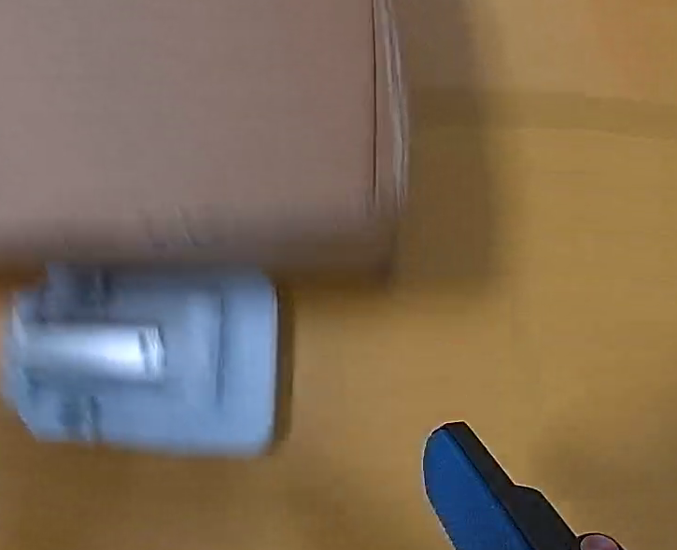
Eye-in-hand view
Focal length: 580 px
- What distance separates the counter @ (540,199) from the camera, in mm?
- ~218 mm
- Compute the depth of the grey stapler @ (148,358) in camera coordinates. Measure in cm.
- ~19.6 cm
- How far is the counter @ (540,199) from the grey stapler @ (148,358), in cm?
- ~16.2 cm
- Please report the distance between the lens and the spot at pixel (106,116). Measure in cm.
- ~24.2 cm
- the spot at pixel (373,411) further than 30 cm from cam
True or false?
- false
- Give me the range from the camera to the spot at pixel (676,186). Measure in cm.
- ~21.4 cm
